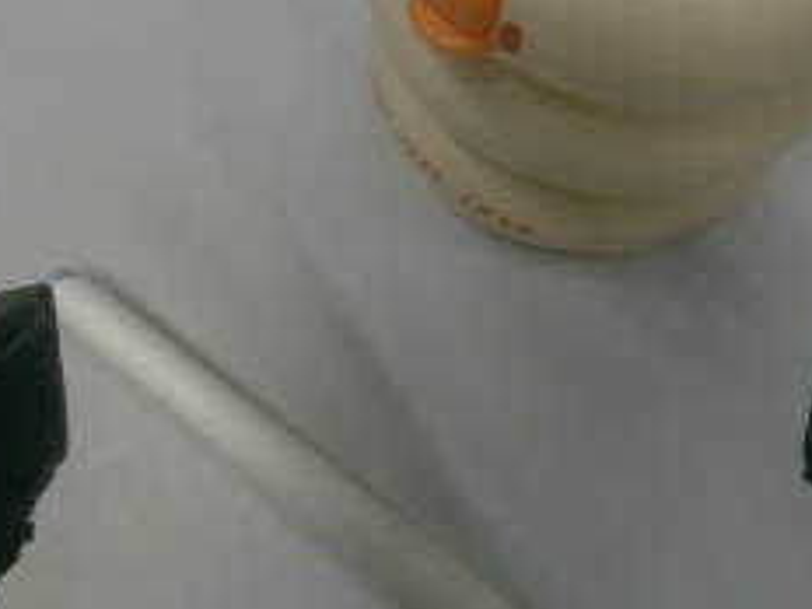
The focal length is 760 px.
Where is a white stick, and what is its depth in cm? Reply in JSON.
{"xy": [271, 456], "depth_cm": 16.9}
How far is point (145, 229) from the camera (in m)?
0.197
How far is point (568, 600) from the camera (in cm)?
16.6
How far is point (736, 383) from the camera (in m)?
0.178
